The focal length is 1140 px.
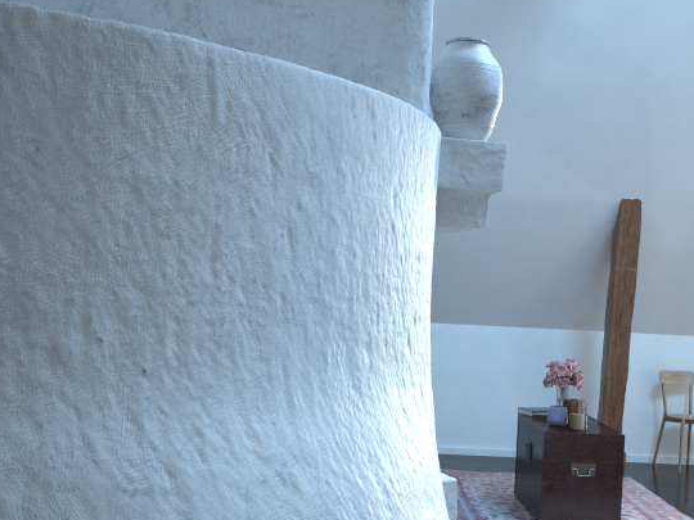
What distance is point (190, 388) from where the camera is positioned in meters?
1.89

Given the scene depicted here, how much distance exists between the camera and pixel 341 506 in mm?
2010

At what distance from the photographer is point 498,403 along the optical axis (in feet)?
27.1

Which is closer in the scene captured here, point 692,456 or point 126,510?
point 126,510

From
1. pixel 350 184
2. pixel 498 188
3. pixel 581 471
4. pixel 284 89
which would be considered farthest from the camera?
pixel 581 471

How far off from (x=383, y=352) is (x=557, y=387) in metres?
4.37

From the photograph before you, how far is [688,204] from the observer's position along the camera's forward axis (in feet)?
24.7

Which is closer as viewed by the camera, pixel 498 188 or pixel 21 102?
pixel 21 102

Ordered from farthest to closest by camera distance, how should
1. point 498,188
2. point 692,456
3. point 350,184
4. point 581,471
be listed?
point 692,456
point 581,471
point 498,188
point 350,184

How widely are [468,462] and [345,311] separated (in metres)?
5.89

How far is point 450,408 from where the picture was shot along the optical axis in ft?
27.1

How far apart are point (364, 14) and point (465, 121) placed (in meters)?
0.39

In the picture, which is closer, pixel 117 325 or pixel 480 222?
pixel 117 325

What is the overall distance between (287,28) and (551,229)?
5028 mm

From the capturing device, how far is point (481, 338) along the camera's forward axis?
8281 millimetres

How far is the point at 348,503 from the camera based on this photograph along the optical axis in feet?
6.67

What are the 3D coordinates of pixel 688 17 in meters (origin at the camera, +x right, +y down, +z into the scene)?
(2.02, -1.44, 6.66)

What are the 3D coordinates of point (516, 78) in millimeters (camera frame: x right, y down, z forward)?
(1041, -1115, 6972)

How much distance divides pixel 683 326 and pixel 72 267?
7076 mm

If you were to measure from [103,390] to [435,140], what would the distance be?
116 centimetres

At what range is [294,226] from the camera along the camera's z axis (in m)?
2.08

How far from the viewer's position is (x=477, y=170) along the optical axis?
2.99m

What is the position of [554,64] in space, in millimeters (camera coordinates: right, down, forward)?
(1266, -1191, 6897)
